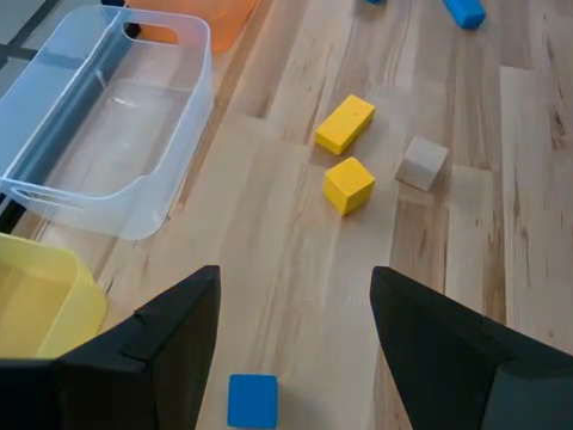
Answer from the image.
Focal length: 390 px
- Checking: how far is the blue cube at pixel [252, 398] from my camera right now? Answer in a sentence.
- Its depth is about 23.6cm.
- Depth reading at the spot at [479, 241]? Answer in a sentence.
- The depth is 32.2cm.
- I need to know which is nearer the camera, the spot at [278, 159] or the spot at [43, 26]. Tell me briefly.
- The spot at [278, 159], by the look of it.
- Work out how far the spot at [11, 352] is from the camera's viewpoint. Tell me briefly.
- Around 27.4cm.
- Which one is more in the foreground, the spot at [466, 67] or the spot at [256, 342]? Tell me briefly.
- Looks like the spot at [256, 342].
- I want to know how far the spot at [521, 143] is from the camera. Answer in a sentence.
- It's about 37.2cm away.
